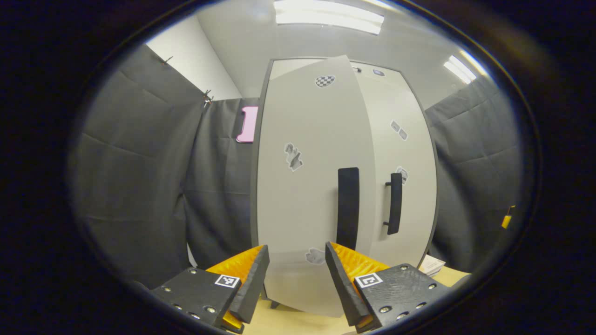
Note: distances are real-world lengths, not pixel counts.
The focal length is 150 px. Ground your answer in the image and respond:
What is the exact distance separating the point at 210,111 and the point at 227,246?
3.764ft

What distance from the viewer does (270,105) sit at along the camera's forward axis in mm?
378

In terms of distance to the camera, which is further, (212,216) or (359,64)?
(212,216)

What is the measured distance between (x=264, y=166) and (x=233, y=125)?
82.2 centimetres

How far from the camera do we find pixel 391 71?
409mm

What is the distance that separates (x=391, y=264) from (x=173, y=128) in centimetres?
127.9

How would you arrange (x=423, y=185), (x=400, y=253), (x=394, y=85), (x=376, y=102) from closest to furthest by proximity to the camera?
(x=400, y=253) < (x=423, y=185) < (x=376, y=102) < (x=394, y=85)

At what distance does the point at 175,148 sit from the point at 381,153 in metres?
1.061

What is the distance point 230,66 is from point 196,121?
1883mm

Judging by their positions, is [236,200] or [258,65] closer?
[236,200]

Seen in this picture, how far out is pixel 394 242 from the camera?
260 mm

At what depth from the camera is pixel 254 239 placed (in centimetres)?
33.0

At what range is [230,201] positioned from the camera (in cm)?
81.6

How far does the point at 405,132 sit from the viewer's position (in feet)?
1.016

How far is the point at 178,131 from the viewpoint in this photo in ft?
2.410

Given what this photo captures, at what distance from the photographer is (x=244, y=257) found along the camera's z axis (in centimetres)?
10.7

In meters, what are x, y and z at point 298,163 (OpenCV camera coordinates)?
(0.002, -0.016, 0.313)

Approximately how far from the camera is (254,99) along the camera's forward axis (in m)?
1.092

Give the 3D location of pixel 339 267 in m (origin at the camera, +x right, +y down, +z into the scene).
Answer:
(0.033, 0.087, 0.090)

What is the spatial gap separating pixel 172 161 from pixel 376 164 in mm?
1029

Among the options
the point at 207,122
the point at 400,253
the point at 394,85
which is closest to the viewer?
the point at 400,253

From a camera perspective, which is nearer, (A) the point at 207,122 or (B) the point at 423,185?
(B) the point at 423,185

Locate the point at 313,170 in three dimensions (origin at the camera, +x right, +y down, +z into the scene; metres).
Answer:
(0.033, 0.001, 0.295)
